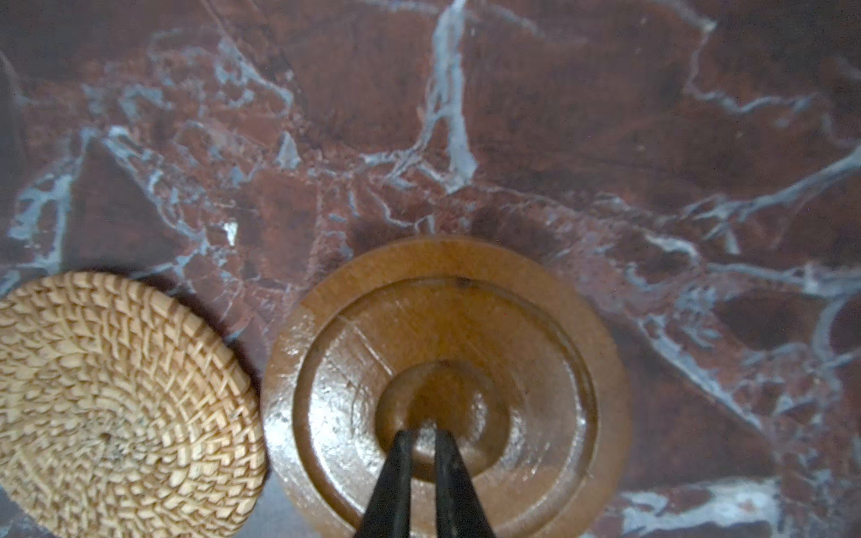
left/right shift for the tan rattan coaster located at 132,454 ... 10 centimetres left.
delta to the amber-brown coaster located at 441,333 (gripper frame) ... 1 centimetre right, 3 centimetres up and 1 centimetre forward.
EE vertical move in image to aim at the tan rattan coaster located at 132,454 ... Down.
the tan rattan coaster located at 132,454 observed depth ... 11 centimetres.
